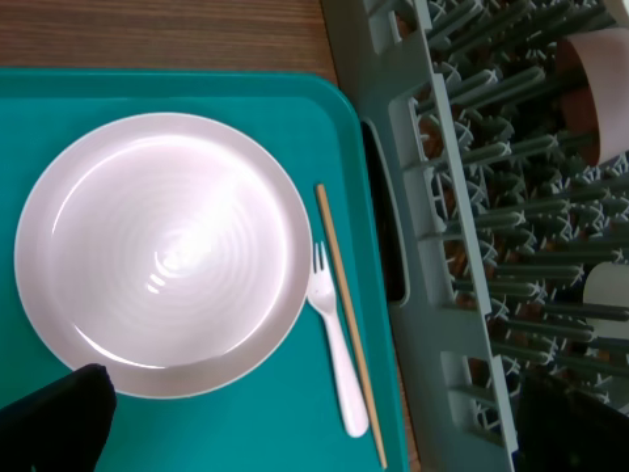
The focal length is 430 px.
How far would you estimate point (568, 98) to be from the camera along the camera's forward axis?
38.7cm

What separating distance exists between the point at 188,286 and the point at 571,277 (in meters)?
0.302

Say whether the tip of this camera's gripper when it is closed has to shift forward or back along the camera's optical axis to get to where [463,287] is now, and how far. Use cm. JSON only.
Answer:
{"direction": "forward", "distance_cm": 19.2}

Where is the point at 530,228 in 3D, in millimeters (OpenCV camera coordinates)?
(202, -7, 395)

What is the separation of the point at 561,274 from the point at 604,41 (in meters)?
0.188

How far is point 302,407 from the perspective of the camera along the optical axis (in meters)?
0.326

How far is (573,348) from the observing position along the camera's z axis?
0.419 m

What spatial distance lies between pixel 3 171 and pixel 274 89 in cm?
18.9

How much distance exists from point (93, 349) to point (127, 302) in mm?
34

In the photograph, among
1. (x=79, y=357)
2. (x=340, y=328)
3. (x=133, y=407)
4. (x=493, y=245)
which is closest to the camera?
(x=79, y=357)

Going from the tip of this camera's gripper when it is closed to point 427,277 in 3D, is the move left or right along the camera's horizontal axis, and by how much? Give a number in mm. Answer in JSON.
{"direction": "right", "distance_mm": 84}

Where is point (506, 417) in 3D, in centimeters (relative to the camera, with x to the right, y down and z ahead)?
(12.7, 12.0, 27.8)

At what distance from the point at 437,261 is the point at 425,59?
5.42 inches

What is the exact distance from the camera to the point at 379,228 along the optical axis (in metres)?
0.347

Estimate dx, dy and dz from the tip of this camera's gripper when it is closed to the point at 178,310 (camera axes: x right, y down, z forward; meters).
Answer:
(-0.092, 0.017, 0.196)

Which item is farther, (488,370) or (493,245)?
(493,245)

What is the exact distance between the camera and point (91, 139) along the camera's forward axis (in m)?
0.264

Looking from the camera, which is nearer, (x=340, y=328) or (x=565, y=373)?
(x=340, y=328)

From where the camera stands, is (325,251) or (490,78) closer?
(490,78)

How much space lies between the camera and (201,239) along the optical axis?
30.0 centimetres

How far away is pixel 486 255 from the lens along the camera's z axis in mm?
371

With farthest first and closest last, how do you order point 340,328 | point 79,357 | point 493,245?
1. point 493,245
2. point 340,328
3. point 79,357

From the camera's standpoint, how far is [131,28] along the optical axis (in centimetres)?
29.8

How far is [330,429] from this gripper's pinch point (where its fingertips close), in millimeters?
267

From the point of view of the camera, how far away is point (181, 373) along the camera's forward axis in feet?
0.936

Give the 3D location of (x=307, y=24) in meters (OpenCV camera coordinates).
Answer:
(-0.006, -0.176, 0.353)

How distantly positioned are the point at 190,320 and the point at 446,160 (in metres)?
0.203
